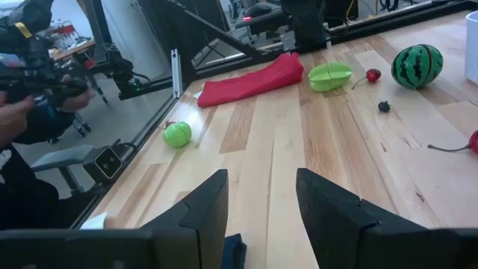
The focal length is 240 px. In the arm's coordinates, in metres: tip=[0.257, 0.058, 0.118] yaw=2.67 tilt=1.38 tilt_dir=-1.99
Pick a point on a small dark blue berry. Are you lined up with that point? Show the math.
Small dark blue berry: at (384, 107)
Spot straight below the gripper: below the picture
Gap right in the picture: about 0.167 m
Gap up in the picture: about 0.231 m
Picture right, in the arm's axes = (cos(yaw), sin(yaw)) = (cos(2.67), sin(2.67)) = (-0.891, 0.454)
Picture up, in the arm's axes = (-sin(yaw), cos(yaw)) = (-0.454, -0.891)
Move = gap right * picture right + gap up * picture up = 0.167 * (-0.891, 0.454) + 0.231 * (-0.454, -0.891) = (-0.254, -0.130) m
Target = tip + move = (0.257, 0.058) + (-0.254, -0.130) = (0.003, -0.072) m
Distance to move = sqrt((-0.254)^2 + (-0.130)^2) = 0.285 m
Lined up (within 0.02 m)? 0.285 >= 0.02, so no
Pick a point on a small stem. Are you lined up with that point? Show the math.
Small stem: at (467, 146)
Spot straight below the gripper: below the picture
Gap right in the picture: about 0.203 m
Gap up in the picture: about 0.130 m
Picture right, in the arm's axes = (cos(yaw), sin(yaw)) = (cos(2.67), sin(2.67)) = (-0.891, 0.454)
Picture up, in the arm's axes = (-sin(yaw), cos(yaw)) = (-0.454, -0.891)
Move = gap right * picture right + gap up * picture up = 0.203 * (-0.891, 0.454) + 0.130 * (-0.454, -0.891) = (-0.240, -0.024) m
Target = tip + move = (0.257, 0.058) + (-0.240, -0.024) = (0.017, 0.034) m
Distance to move = sqrt((-0.240)^2 + (-0.024)^2) = 0.241 m
Lined up (within 0.02 m)? 0.241 >= 0.02, so no
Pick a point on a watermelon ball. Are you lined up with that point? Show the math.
Watermelon ball: at (417, 64)
Spot straight below the gripper: below the picture
Gap right in the picture: about 0.225 m
Gap up in the picture: about 0.261 m
Picture right, in the arm's axes = (cos(yaw), sin(yaw)) = (cos(2.67), sin(2.67)) = (-0.891, 0.454)
Picture up, in the arm's axes = (-sin(yaw), cos(yaw)) = (-0.454, -0.891)
Move = gap right * picture right + gap up * picture up = 0.225 * (-0.891, 0.454) + 0.261 * (-0.454, -0.891) = (-0.319, -0.130) m
Target = tip + move = (0.257, 0.058) + (-0.319, -0.130) = (-0.062, -0.072) m
Distance to move = sqrt((-0.319)^2 + (-0.130)^2) = 0.344 m
Lined up (within 0.02 m)? 0.344 >= 0.02, so no
